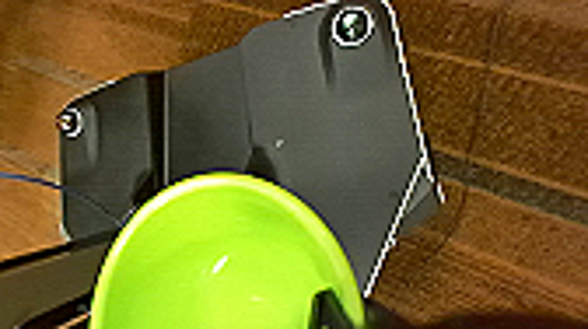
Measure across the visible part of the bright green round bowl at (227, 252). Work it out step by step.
Actual span ≈ 10.6 cm
Endpoints: (110, 252), (341, 252)
Apparent span = 341 − 110 = 231 px
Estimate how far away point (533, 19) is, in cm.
59.9
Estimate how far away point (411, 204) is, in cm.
39.4
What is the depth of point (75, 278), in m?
0.288
